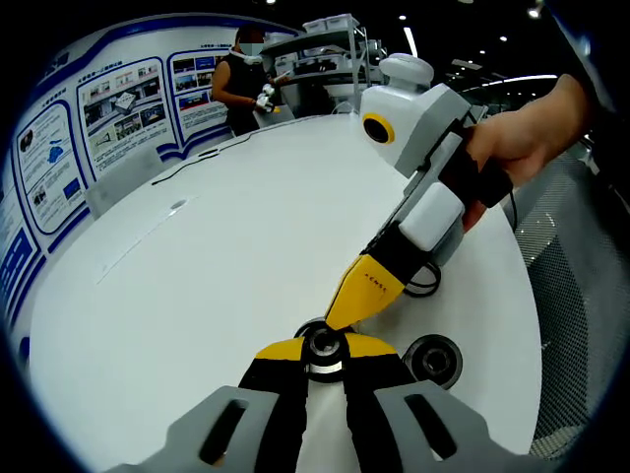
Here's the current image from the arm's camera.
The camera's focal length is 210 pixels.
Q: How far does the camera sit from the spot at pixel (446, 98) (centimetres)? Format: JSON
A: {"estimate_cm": 9.3}
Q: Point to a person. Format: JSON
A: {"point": [247, 84]}
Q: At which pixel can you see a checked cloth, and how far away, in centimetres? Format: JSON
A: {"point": null, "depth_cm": null}
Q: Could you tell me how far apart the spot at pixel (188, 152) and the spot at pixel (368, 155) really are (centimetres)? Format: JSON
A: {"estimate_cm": 218.8}
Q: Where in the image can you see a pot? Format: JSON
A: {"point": null}
